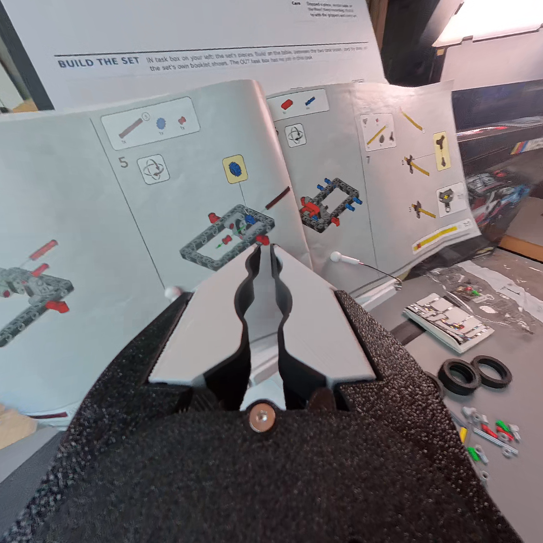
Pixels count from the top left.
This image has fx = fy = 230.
Depth of the point at (491, 410) from the viewer?
(A) 0.289 m (B) 0.922 m (C) 0.516 m
Answer:
A
Which has the larger depth value, the point at (527, 77) or the point at (16, 127)?
(A) the point at (16, 127) (B) the point at (527, 77)
Answer:
B
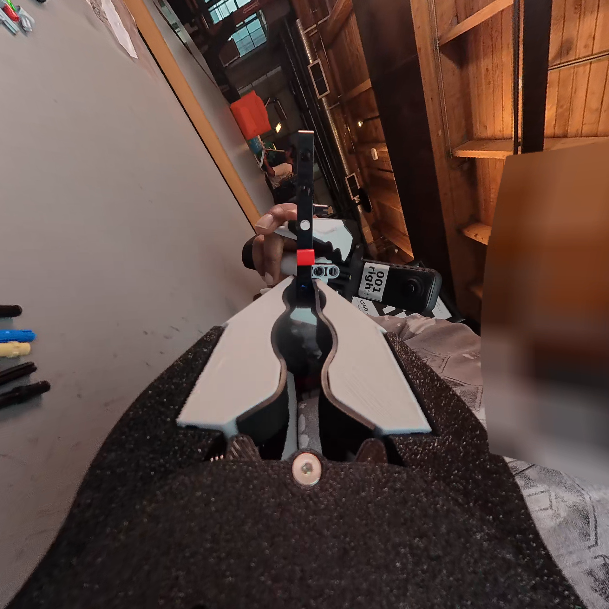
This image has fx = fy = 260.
Depth of the point at (170, 428) from the viewer?
(A) 0.038 m (B) 0.063 m
Answer:
B
Which has the larger depth value, the point at (541, 16) or the point at (284, 211)?
(A) the point at (284, 211) (B) the point at (541, 16)
Answer:
B
